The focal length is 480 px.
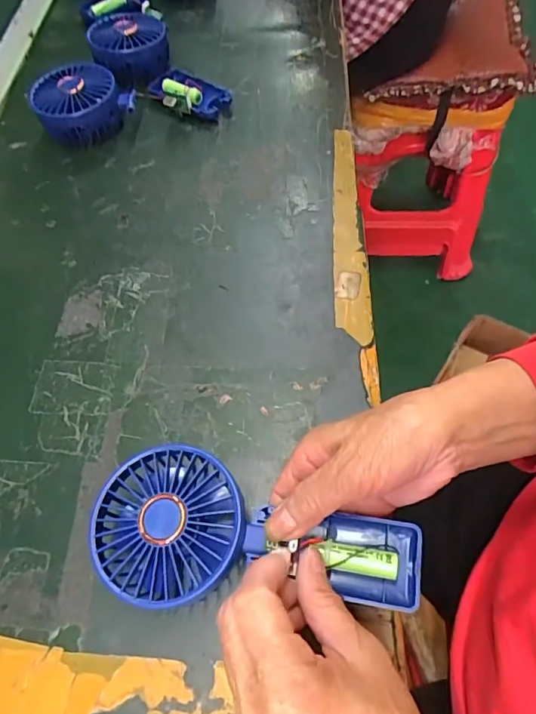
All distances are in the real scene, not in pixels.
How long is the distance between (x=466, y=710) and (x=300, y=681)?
186 millimetres

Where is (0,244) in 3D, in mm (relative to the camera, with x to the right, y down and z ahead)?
(-245, -103, 438)

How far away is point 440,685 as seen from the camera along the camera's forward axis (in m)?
0.43

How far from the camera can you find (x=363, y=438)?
9.96 inches

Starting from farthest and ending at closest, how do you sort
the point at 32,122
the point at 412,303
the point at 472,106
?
the point at 412,303
the point at 472,106
the point at 32,122

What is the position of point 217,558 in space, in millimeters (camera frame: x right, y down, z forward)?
(-27, 108, 258)

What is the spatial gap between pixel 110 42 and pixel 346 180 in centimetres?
29.2

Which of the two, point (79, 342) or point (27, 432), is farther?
point (79, 342)

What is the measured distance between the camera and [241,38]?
1.829 ft

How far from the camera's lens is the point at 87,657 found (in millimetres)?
276

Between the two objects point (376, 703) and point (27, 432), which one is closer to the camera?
point (376, 703)

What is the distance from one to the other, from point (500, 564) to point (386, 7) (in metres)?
0.81

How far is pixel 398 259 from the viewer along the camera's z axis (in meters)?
1.19

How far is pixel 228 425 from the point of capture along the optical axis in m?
0.34

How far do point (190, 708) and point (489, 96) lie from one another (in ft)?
3.30

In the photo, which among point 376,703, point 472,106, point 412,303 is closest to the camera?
point 376,703

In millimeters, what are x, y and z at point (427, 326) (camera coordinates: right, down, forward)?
(425, -81, 1275)

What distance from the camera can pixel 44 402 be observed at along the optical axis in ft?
1.18

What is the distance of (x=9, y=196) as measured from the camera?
0.47m

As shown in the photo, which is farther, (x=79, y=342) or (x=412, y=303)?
(x=412, y=303)

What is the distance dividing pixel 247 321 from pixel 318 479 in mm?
165

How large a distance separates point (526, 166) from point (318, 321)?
4.664 ft

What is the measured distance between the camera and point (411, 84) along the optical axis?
85.9 centimetres
